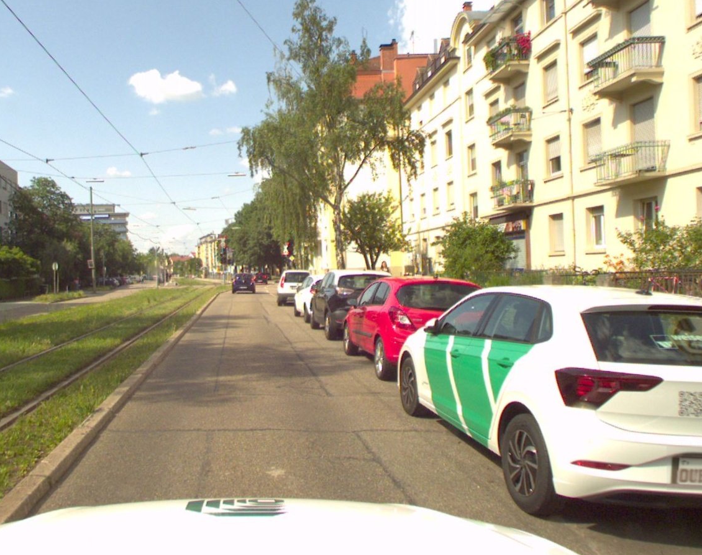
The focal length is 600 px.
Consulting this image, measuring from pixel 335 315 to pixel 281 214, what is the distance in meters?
25.2

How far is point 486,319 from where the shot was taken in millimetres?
5079

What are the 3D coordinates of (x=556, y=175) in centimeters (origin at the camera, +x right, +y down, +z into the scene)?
(827, -424, 2774)

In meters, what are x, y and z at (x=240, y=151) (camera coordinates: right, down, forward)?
(-4.79, -5.22, 24.91)

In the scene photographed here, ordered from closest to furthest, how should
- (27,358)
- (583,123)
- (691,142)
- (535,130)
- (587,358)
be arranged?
(587,358)
(27,358)
(691,142)
(583,123)
(535,130)

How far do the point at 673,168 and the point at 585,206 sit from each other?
4.83 m

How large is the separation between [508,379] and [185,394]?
4.18 meters

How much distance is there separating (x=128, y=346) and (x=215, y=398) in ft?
18.8

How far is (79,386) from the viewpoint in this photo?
7.50m

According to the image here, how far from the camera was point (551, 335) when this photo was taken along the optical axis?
4.26 meters

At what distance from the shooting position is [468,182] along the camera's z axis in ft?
124

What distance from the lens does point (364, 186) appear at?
50.7 meters

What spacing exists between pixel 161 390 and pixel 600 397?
534 centimetres

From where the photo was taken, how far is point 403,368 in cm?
695

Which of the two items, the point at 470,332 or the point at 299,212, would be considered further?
the point at 299,212

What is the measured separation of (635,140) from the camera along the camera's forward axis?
22989 millimetres

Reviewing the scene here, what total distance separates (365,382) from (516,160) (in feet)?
82.2

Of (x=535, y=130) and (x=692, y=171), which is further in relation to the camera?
(x=535, y=130)

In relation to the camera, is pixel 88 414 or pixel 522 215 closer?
pixel 88 414

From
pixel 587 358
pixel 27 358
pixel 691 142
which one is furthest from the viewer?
pixel 691 142

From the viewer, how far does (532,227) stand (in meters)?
30.1

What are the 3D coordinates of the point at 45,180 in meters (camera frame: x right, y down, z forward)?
(-36.48, -11.41, 65.74)

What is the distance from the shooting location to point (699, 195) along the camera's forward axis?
2024 cm
